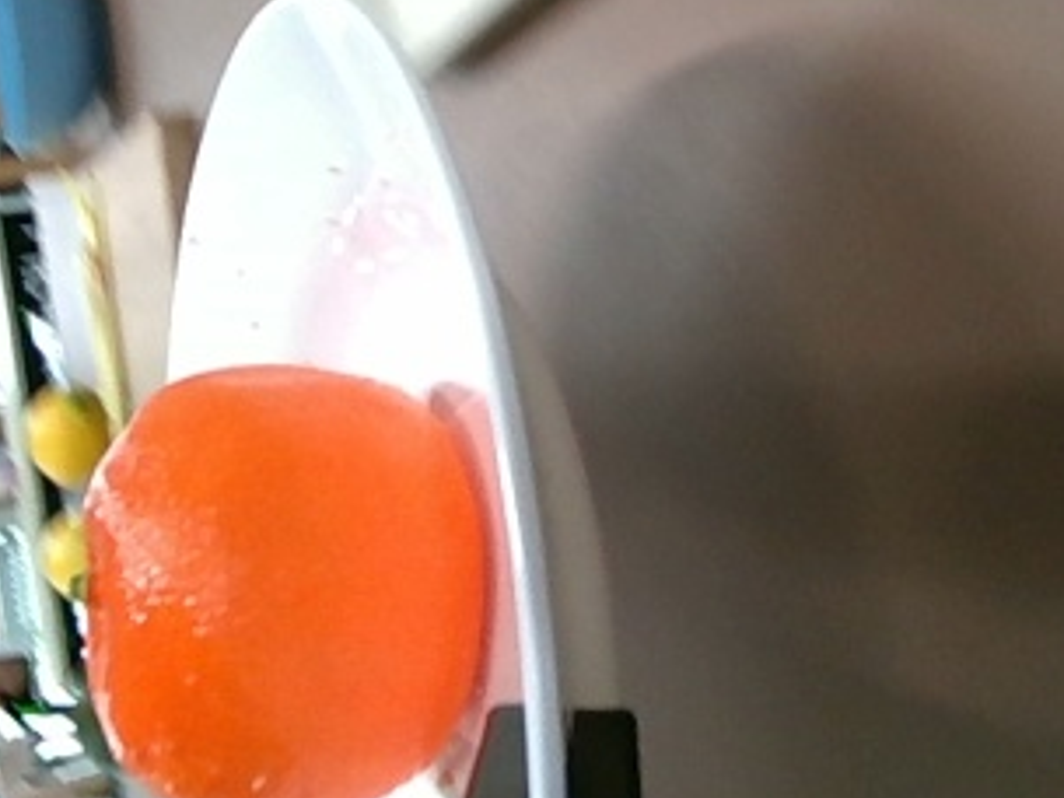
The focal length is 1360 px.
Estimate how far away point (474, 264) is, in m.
0.15
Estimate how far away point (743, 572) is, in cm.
25.9
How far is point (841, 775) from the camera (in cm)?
23.9
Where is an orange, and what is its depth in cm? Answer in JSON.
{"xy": [285, 523], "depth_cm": 19.1}
